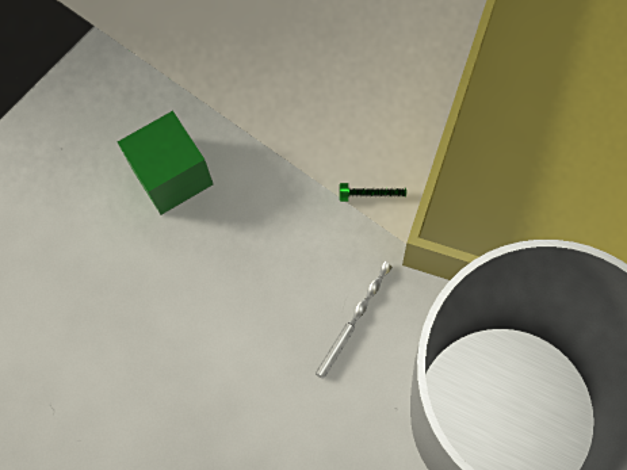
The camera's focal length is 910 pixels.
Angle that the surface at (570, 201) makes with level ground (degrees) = 0
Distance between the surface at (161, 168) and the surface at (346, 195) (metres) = 0.090
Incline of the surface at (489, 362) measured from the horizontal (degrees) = 0
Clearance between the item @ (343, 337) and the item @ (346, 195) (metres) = 0.033
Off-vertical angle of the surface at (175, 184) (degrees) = 1
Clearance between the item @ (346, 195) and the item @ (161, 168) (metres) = 0.064
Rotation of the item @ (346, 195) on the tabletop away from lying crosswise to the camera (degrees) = 1
